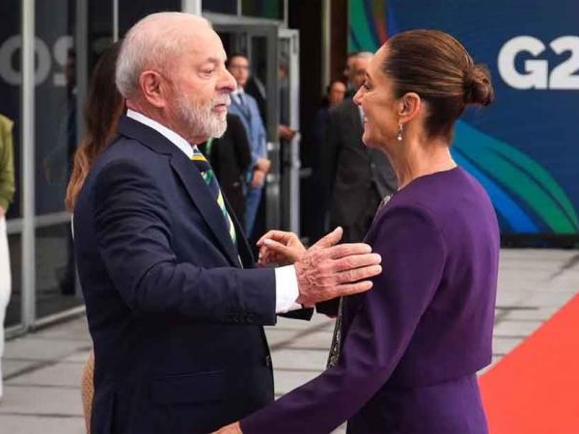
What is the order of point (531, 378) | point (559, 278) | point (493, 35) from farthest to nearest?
point (493, 35), point (559, 278), point (531, 378)

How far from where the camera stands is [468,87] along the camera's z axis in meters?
4.68

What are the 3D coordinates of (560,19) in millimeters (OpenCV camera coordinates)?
(3146, -2294, 26989)

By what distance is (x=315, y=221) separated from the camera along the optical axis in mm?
26161

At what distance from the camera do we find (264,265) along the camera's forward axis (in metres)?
5.35

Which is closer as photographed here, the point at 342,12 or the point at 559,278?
the point at 559,278

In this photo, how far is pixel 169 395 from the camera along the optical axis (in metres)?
4.74

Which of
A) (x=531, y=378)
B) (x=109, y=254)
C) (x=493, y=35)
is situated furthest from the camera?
(x=493, y=35)

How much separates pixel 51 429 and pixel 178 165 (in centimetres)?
687

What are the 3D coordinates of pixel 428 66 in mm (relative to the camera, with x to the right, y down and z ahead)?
(275, -298, 4587)

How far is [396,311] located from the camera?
14.4ft

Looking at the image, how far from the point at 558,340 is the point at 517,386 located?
2.79m

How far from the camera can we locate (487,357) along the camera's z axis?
4.73 metres

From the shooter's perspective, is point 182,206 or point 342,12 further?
point 342,12

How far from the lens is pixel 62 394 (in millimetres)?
12994

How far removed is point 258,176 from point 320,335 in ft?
9.39

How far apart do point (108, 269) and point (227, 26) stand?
57.3 ft

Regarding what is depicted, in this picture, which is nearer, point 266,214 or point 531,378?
point 531,378

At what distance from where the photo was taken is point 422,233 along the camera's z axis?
442 cm

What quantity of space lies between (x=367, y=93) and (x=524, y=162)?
74.3 feet

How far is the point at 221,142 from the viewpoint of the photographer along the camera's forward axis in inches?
700

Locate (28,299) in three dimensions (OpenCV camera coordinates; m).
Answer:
(-1.84, 0.58, 16.33)

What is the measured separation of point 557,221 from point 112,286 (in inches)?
893
